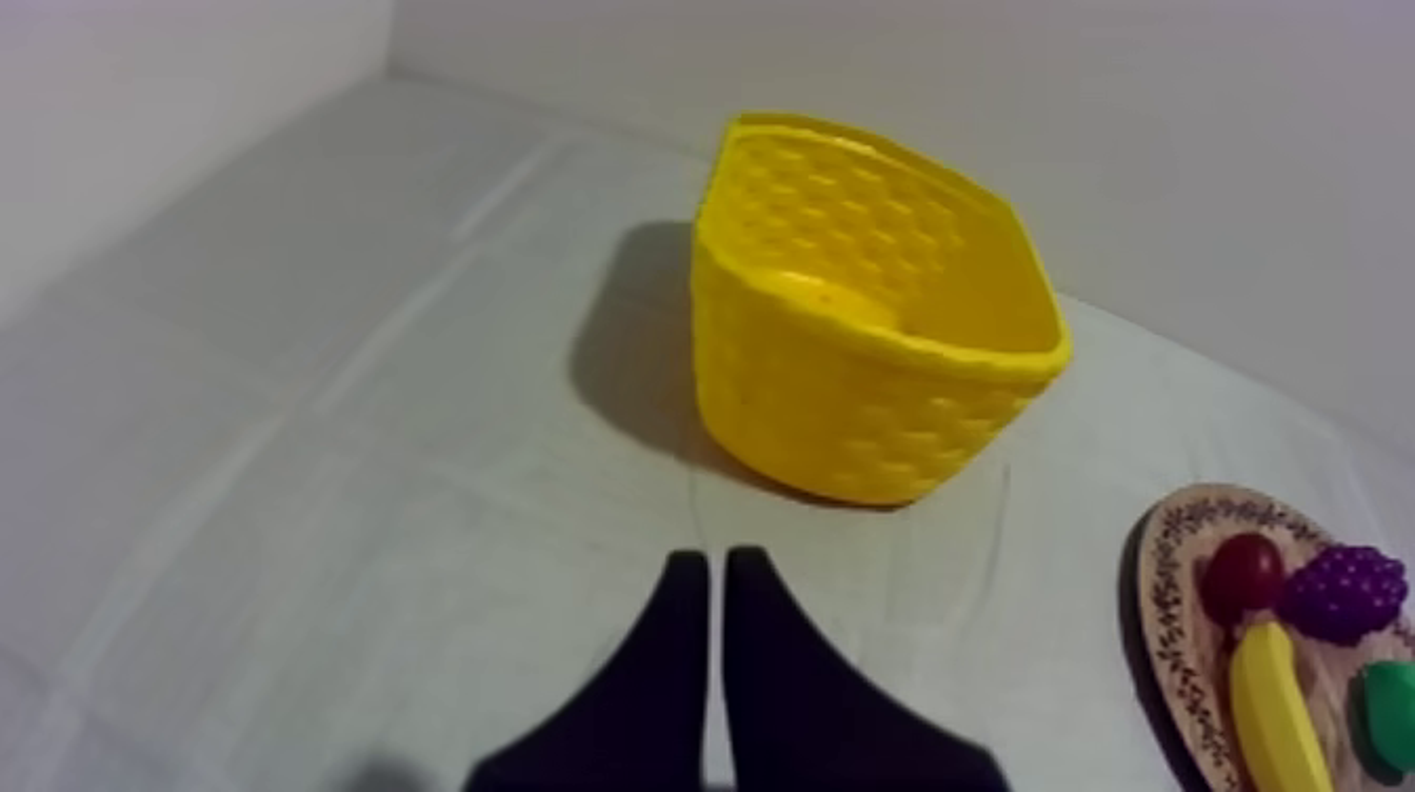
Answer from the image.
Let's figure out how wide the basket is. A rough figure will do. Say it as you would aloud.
one hundred sixty-nine millimetres
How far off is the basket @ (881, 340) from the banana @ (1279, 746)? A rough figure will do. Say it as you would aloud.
two hundred eighty-seven millimetres
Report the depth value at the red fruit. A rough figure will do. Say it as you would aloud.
three hundred ninety-four millimetres
